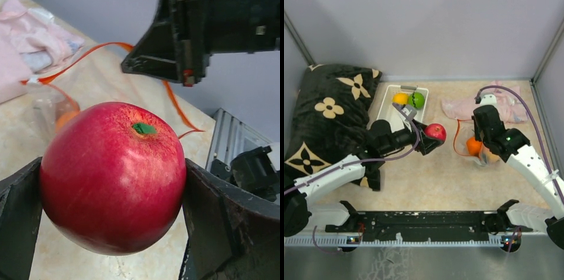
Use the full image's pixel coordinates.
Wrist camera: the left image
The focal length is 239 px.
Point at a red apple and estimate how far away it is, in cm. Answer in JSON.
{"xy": [113, 177], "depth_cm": 9.4}
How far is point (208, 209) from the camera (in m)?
0.100
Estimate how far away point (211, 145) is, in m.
0.606
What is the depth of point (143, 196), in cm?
9.5
